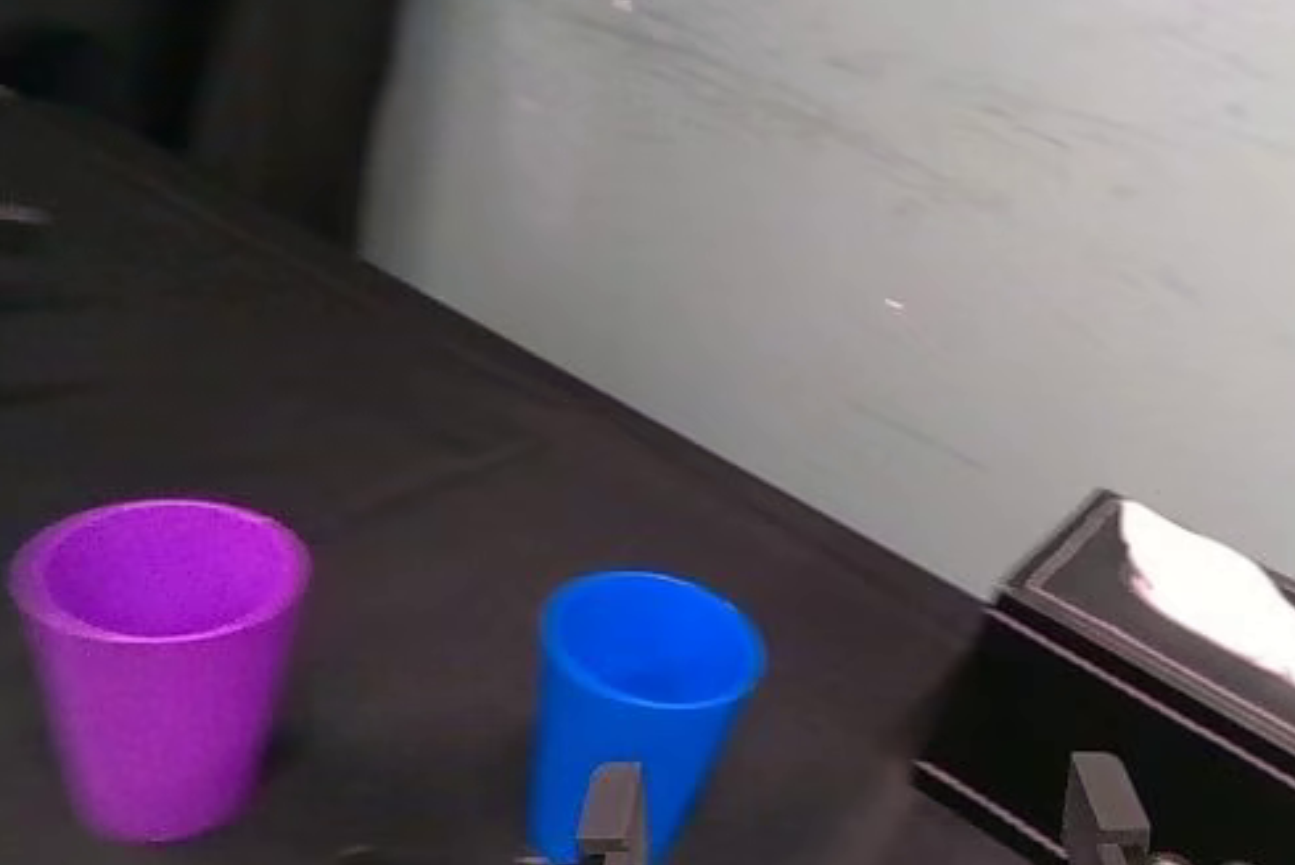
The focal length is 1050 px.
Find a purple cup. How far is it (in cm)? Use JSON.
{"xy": [159, 657], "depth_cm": 25.2}
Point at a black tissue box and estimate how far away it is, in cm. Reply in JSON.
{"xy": [1256, 686], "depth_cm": 34.9}
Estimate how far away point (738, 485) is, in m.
0.568
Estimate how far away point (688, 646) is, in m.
0.337
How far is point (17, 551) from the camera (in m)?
0.376
